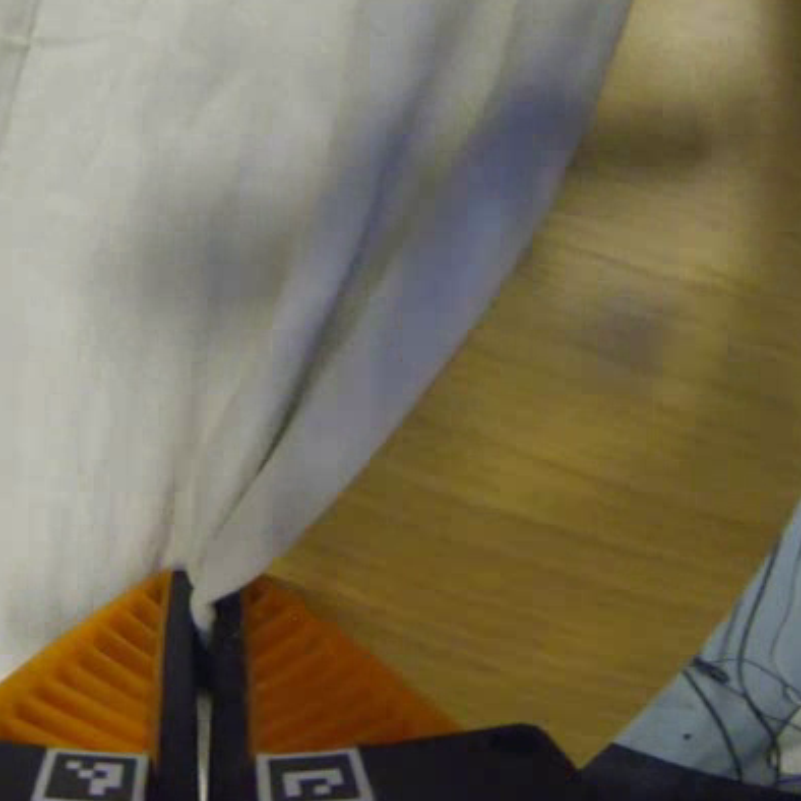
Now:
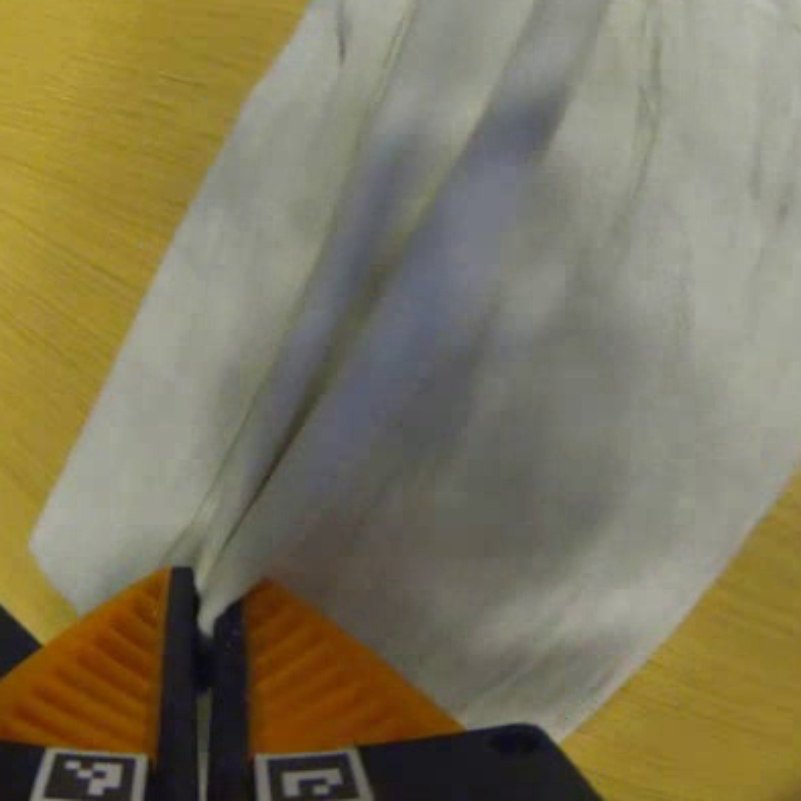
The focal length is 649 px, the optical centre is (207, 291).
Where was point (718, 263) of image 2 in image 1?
out of view
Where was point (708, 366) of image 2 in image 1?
out of view
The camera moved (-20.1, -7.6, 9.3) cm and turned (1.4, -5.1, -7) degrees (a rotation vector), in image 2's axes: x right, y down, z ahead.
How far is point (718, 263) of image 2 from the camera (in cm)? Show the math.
Same point in image 1: out of view, so can't triangulate
Depth by eye: about 11.8 cm
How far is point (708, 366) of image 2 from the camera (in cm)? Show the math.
Same point in image 1: out of view, so can't triangulate
Depth by eye: about 11.6 cm
